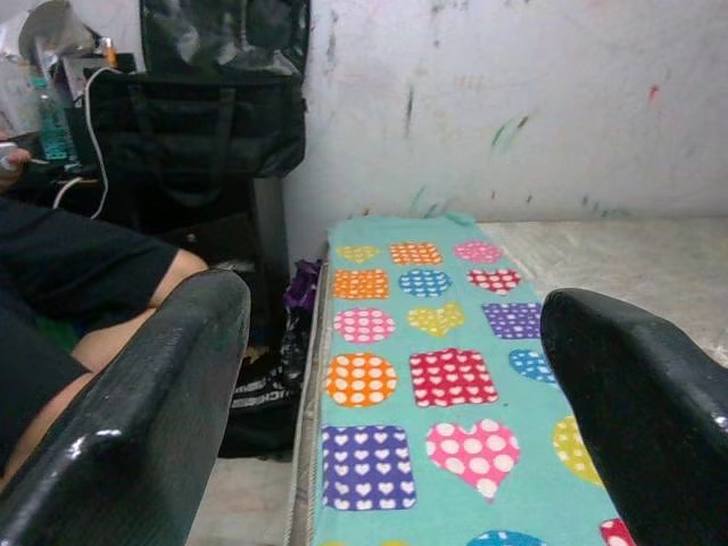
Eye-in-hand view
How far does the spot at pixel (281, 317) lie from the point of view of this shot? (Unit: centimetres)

122.8 centimetres

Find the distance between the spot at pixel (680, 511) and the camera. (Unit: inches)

2.4 inches

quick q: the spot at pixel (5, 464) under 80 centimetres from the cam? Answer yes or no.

Yes

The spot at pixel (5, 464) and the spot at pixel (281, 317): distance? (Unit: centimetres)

74.5 centimetres

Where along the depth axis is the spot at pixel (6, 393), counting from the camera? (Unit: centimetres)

51.3 centimetres

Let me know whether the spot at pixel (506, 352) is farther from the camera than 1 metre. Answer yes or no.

No

